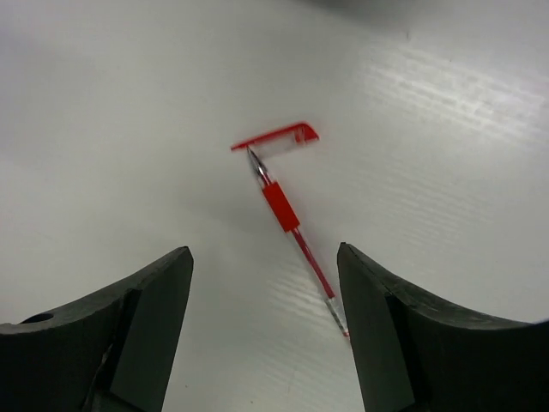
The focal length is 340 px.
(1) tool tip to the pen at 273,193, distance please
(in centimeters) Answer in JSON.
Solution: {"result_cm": 6.5}
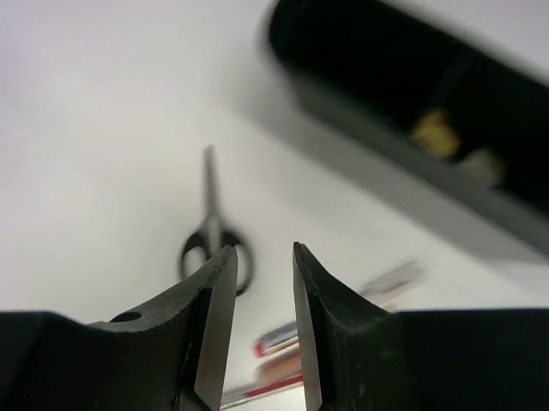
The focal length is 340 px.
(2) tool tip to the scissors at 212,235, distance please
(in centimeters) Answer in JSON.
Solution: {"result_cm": 12.4}
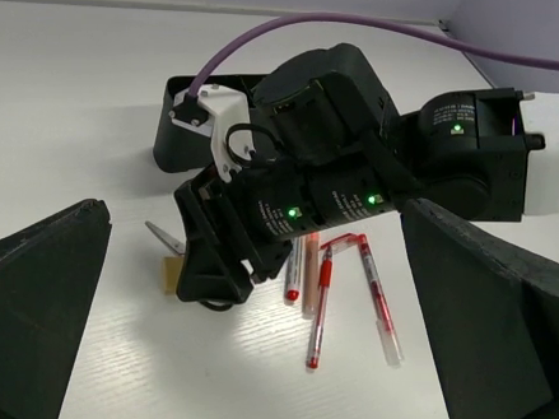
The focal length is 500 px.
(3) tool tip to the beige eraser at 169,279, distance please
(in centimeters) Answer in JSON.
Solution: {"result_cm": 32.5}
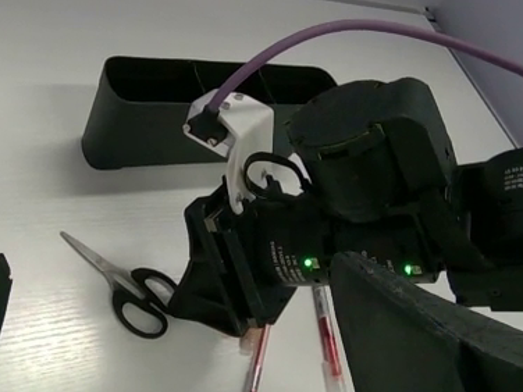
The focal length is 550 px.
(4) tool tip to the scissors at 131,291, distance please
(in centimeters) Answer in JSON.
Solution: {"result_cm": 29.6}
